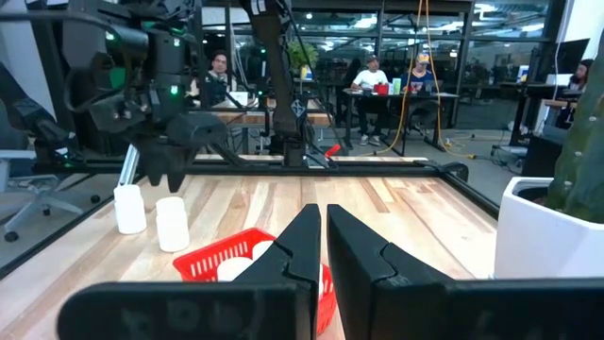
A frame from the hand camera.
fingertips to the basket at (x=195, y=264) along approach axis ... 7.2in
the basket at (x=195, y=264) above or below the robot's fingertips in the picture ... below
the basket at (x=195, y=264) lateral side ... left
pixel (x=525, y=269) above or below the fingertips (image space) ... below
